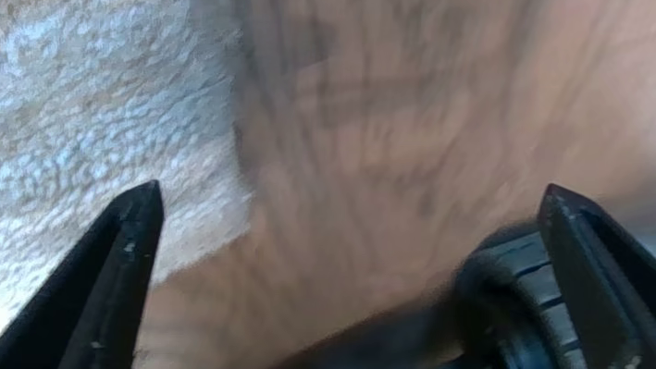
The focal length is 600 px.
[INFO] farther object (point <396, 1> | point <334, 148>): point <334, 148>
[INFO] farther object (point <280, 46> | point <231, 313>): point <231, 313>
[INFO] farther object (point <326, 36> | point <305, 271>): point <305, 271>
[INFO] est. distance point <539, 275> to point <280, 46> (centimetres): 21
[INFO] point <539, 275> depth estimate (centimetres): 33
[INFO] spatial distance point <305, 271> to point <326, 36> (centimetres): 17
[INFO] Distance (point <231, 313>, point <334, 148>) (centimetres): 14
